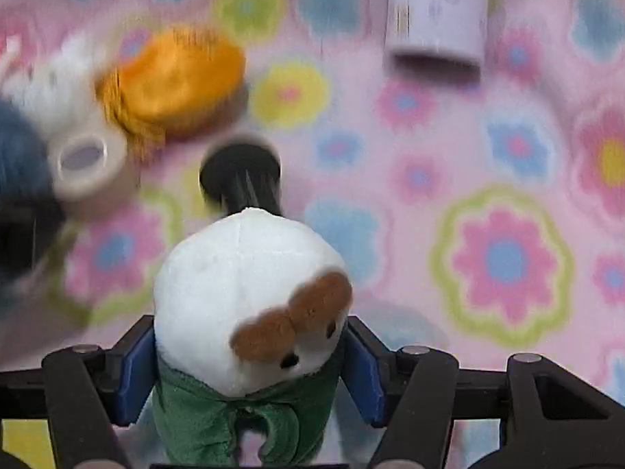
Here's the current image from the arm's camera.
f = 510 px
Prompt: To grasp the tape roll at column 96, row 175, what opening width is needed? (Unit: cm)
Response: 4.1 cm

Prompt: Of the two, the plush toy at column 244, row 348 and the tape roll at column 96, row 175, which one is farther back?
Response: The tape roll

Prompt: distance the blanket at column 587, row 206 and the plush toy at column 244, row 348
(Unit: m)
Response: 0.207 m

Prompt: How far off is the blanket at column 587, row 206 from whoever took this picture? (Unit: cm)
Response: 21.9 cm

